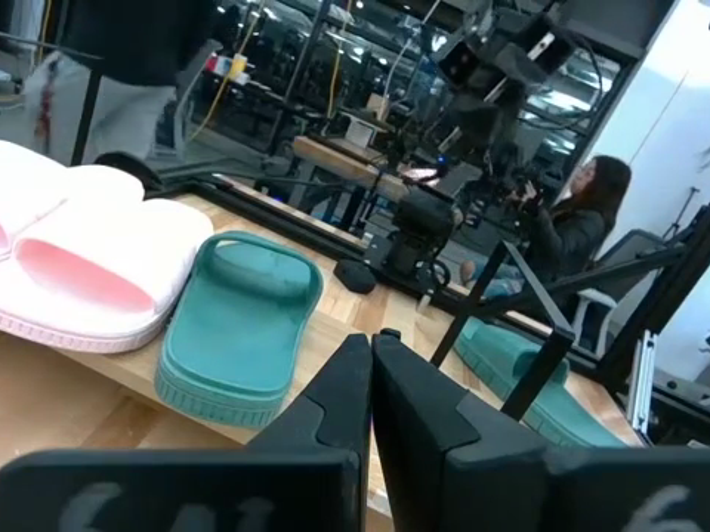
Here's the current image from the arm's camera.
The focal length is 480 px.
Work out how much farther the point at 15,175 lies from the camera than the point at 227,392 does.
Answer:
Roughly 2.5 inches
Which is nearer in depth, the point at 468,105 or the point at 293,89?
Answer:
The point at 468,105
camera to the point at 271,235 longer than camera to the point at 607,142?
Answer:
Nope
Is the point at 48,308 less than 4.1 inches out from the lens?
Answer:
Nope
